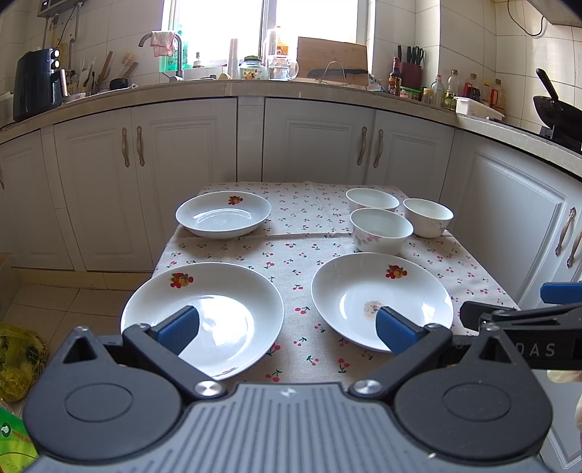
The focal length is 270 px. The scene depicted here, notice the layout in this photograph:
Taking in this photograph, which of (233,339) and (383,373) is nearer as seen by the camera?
(383,373)

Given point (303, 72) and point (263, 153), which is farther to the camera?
point (303, 72)

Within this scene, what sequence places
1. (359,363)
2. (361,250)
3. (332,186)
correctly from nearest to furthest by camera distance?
1. (359,363)
2. (361,250)
3. (332,186)

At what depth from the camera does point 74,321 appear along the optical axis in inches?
34.57

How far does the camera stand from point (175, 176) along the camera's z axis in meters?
0.872

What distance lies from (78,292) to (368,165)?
1.428 metres

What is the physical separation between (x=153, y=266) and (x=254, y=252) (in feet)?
2.650

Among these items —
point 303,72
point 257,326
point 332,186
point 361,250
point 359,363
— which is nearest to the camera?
point 359,363

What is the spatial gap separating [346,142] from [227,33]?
92.9 centimetres

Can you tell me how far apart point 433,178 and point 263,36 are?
109.1 centimetres

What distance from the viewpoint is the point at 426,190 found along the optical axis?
1016 millimetres

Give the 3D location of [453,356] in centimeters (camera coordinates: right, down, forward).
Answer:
(5.9, 4.0, 7.9)

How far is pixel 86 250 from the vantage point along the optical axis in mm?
958

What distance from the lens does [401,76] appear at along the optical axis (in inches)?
43.57

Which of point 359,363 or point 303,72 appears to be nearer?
point 359,363

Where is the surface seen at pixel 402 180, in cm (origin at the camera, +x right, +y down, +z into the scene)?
(44.9, -25.1, 98.4)

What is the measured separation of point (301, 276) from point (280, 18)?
1416 millimetres

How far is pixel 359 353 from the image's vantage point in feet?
0.880

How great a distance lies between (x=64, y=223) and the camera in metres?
0.875

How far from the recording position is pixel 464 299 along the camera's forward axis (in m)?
0.341

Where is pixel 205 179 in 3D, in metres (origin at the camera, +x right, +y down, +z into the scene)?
(-0.291, -0.227, 0.895)

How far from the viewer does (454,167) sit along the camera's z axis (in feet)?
3.046

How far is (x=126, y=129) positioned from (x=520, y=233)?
4.402ft
